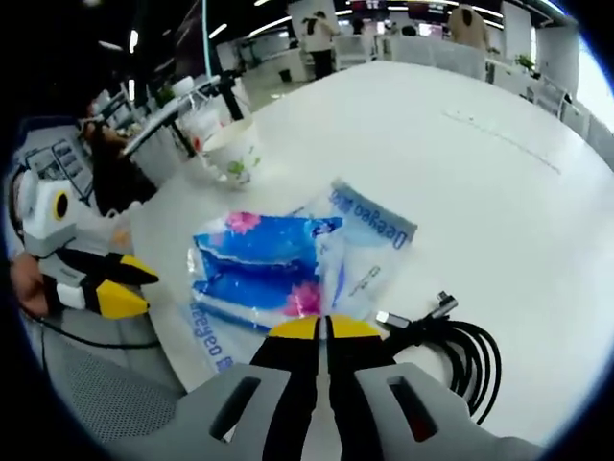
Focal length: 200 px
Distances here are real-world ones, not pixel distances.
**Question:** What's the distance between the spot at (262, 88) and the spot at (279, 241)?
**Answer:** about 4514 millimetres

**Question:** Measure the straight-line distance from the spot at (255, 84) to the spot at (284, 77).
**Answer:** about 788 millimetres

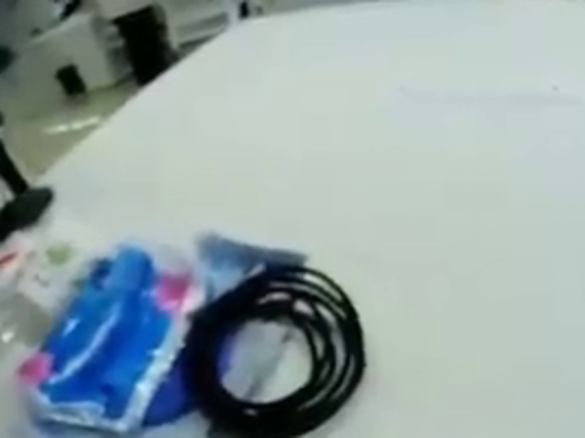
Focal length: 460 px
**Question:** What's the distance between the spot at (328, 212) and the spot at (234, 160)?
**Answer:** about 161 millimetres

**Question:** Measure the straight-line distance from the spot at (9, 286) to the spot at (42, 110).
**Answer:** about 4515 millimetres

